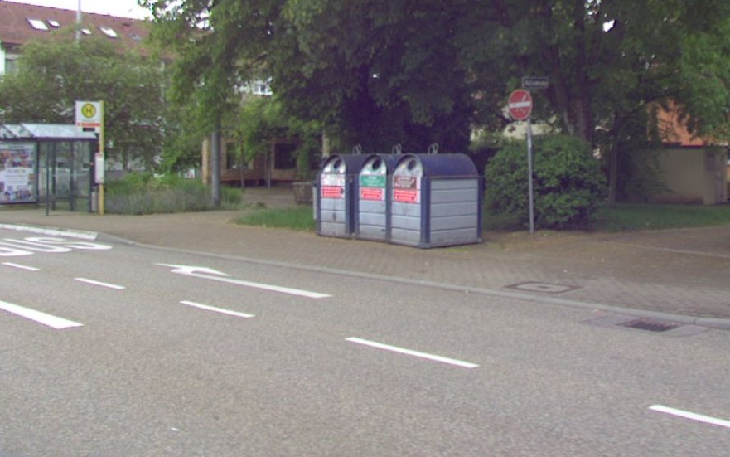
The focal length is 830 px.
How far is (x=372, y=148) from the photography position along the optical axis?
24433 mm

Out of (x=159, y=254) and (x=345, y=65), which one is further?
(x=345, y=65)

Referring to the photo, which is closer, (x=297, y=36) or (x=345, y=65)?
(x=297, y=36)

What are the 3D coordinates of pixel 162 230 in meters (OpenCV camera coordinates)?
(-5.23, 0.04, 21.92)

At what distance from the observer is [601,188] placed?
673 inches

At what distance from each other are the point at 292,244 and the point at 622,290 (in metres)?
8.73

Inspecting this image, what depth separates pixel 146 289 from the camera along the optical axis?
1171 centimetres

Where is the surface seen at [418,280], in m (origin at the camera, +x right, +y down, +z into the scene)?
(0.78, 0.72, 11.94)

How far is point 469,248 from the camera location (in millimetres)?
15428

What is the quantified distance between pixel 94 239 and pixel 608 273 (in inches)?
487

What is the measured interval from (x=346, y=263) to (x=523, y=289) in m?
4.10

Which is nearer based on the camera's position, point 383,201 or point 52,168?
point 383,201

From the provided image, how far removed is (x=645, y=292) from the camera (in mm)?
10192

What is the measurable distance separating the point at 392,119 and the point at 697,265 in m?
13.2

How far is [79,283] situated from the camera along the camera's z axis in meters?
12.5

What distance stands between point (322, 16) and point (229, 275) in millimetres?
6061

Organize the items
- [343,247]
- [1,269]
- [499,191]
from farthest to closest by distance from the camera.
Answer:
[499,191]
[343,247]
[1,269]

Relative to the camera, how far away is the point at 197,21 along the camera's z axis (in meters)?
21.6

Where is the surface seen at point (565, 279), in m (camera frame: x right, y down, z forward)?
(2.79, 0.69, 11.43)

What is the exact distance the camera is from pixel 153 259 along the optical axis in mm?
16467

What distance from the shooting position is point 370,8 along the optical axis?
17776 mm

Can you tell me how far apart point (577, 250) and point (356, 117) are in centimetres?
1019

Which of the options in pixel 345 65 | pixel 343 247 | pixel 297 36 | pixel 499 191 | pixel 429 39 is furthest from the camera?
pixel 429 39
